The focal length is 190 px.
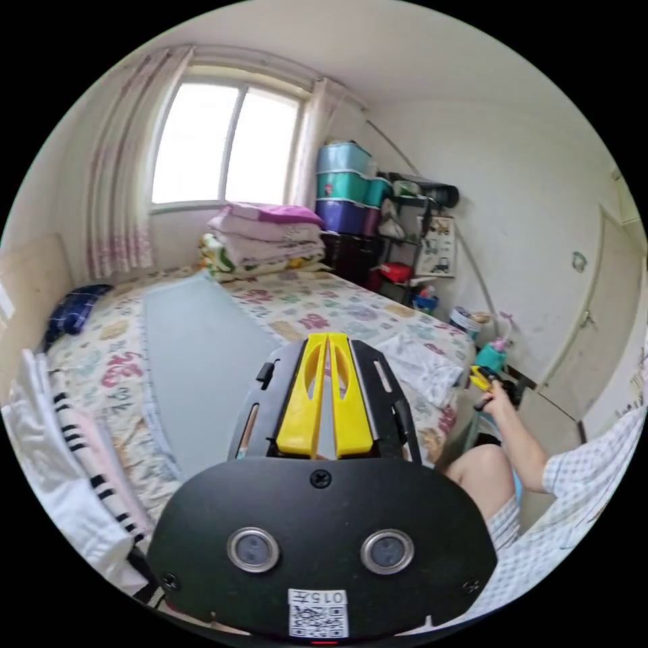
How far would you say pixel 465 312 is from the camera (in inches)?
67.60

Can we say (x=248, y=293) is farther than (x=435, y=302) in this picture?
No

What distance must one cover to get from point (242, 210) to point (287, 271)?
1.941ft

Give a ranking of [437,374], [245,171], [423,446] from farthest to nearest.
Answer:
[245,171], [437,374], [423,446]

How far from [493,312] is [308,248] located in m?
2.076

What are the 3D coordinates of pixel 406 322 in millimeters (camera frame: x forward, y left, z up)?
(1087, -489, 46)

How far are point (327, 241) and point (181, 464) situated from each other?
198.0 centimetres

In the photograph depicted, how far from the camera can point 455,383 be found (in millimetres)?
672

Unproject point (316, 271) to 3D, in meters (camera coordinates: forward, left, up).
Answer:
(1.690, 0.078, 0.541)

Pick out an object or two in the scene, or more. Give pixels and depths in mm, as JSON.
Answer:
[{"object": "pale grey-blue flat mat", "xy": [196, 365], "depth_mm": 550}, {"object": "white short sleeve garment", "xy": [421, 365], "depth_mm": 746}, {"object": "floral-print quilted cover", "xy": [324, 307], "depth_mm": 1087}]

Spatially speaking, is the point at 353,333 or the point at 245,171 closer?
the point at 353,333

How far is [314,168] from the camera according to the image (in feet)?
5.415

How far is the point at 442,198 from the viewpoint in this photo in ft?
4.815

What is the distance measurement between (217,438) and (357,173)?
88.80 inches

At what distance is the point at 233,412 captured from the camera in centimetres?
44.4

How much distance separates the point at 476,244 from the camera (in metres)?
1.543

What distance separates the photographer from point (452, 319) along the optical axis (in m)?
1.743

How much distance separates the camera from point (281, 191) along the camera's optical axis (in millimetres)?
1945
